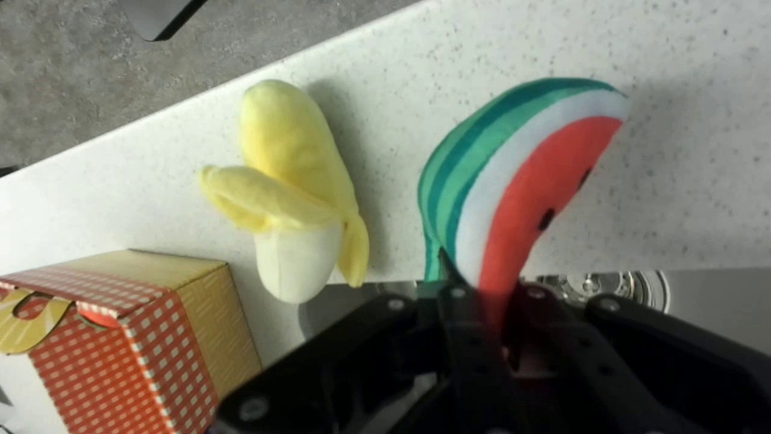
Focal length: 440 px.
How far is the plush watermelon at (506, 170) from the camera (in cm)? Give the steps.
Physical span: about 6.3 cm
Edge pixels: (451, 262), (563, 78)
Span in pixels = sqrt((563 - 451)^2 + (262 - 78)^2) = 215 px
Depth = focal length * physical span / span in pixels = 440 * 6.3 / 215 = 12.9 cm
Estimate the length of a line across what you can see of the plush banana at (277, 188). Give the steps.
Physical span: about 10.9 cm
Edge pixels: (242, 103), (320, 289)
Span in pixels = sqrt((320 - 242)^2 + (289 - 103)^2) = 202 px
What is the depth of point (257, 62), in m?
1.387
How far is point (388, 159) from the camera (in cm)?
24.8
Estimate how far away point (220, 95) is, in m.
0.288
